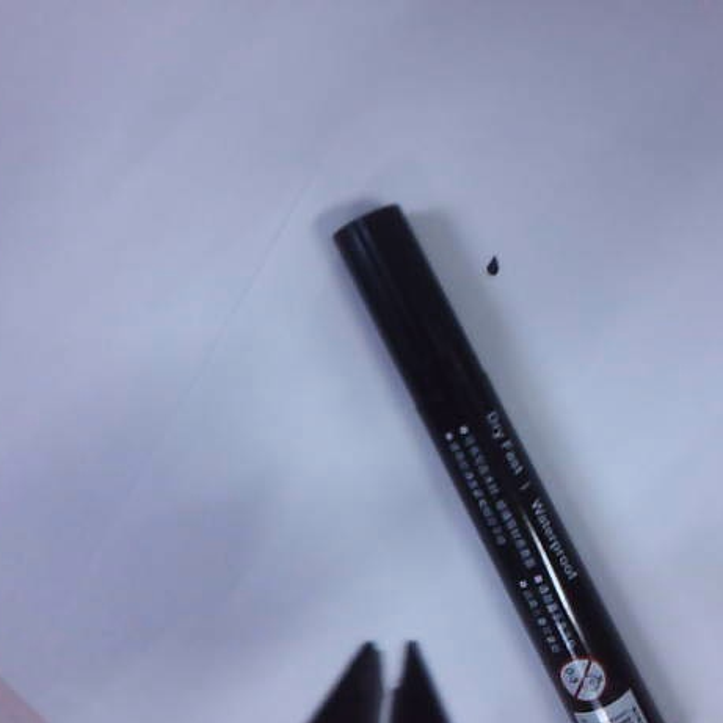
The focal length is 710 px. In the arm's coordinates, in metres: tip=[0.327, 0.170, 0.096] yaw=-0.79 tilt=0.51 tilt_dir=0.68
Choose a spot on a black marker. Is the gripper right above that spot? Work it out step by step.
Black marker: at (573, 634)
Going straight down, the gripper lands at: (410, 532)
Error right in the picture ≈ 0.034 m
Error up in the picture ≈ -0.017 m
Picture right, in the arm's axes = (cos(yaw), sin(yaw)) = (cos(-0.79), sin(-0.79)) = (0.704, -0.710)
Picture up, in the arm's axes = (-sin(yaw), cos(yaw)) = (0.710, 0.704)
Move = error right · picture right + error up · picture up = 0.034 · (0.704, -0.710) + (-0.017) · (0.710, 0.704) = (0.012, -0.036) m
New position = tip + move = (0.327, 0.170) + (0.012, -0.036) = (0.339, 0.134) m
Distance to move = √(0.012² + (-0.036)²) = 0.038 m
Lined up (within 0.02 m)? 0.038 ≥ 0.02, so no
